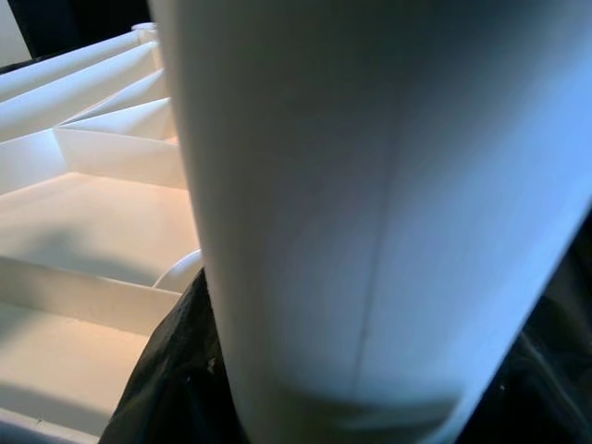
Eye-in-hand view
(1) Is point x=10, y=99 nearer the camera than point x=462, y=143 is?
Solution: nope
(2) Check whether point x=145, y=361 lies at a greater depth than point x=345, y=16.
Solution: yep
(3) Tell me the distance between the camera and point x=153, y=363. A rough figure will do. Reply in plain English.
Solution: The range from the camera to point x=153, y=363 is 6 cm.
(4) Tell me the distance from the viewpoint to point x=228, y=192. A rough figure will do. Reply in plain English.
Solution: The distance between the lens and point x=228, y=192 is 5 cm.
(5) Along the viewing direction, how far away is point x=160, y=326? A rough figure will do. Reply in plain English.
Solution: The depth of point x=160, y=326 is 7 cm.
